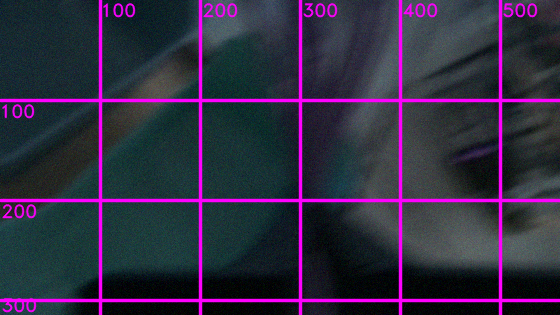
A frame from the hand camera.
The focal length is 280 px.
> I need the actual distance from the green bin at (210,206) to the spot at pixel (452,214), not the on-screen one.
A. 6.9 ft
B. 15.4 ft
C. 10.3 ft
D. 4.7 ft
C
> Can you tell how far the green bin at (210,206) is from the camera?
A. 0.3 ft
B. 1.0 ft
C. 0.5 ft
B
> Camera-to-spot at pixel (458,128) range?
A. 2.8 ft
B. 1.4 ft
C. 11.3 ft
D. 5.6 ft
C
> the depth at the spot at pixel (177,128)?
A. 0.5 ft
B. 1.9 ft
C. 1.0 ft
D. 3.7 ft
C
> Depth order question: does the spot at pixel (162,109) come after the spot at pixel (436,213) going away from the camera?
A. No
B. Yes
A
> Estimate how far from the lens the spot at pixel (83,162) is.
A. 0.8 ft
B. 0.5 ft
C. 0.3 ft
A
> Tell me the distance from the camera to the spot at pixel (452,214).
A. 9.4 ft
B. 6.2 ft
A
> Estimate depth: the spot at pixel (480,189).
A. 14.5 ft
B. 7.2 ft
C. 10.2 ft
C
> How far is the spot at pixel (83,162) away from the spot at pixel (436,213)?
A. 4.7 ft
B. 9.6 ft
B
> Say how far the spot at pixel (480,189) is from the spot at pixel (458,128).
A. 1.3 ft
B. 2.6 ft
B
